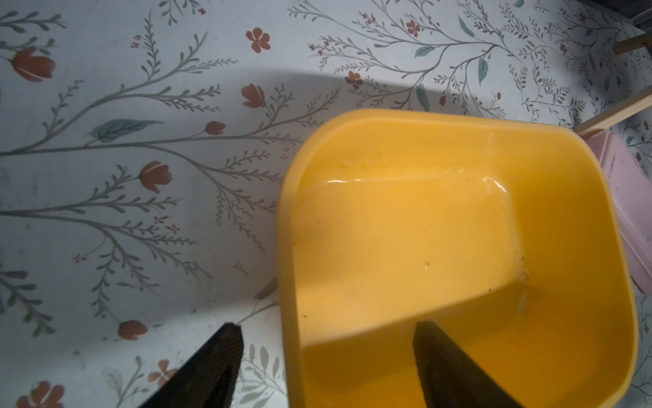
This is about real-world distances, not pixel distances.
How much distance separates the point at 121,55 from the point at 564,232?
0.329 meters

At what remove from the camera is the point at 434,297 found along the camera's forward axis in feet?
0.577

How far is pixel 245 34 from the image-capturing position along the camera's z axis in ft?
0.507

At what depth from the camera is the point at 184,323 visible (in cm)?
12.2

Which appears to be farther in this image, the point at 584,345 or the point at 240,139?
the point at 584,345

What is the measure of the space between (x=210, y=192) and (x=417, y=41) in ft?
0.712

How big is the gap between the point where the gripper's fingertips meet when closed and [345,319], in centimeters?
5.8

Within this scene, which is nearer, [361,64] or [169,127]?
[169,127]

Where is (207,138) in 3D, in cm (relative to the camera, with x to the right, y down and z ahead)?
(-7.1, -3.7, 13.8)

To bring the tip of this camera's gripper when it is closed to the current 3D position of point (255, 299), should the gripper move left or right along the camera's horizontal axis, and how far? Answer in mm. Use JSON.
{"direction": "left", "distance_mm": 42}

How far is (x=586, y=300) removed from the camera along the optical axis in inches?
6.87

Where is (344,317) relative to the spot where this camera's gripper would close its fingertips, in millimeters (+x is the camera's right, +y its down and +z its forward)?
(12, 18, 53)

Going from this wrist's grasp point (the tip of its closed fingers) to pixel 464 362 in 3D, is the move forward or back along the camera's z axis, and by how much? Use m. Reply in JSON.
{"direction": "back", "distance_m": 0.025}

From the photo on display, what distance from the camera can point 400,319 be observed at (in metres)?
0.163

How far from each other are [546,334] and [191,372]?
252 millimetres

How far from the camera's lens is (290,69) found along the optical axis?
16.3 cm

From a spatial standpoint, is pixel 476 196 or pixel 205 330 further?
pixel 476 196

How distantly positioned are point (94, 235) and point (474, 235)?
0.260 meters

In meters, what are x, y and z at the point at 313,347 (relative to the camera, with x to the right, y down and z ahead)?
(-0.007, 0.082, 0.139)

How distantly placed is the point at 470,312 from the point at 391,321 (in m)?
0.076

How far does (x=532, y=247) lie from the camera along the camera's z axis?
0.677ft

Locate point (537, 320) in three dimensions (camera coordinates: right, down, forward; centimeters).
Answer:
(18.0, 9.3, 19.4)

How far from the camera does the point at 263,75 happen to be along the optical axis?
0.155m

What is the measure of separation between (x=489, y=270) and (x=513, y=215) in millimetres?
58

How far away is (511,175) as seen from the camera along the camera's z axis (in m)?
0.205
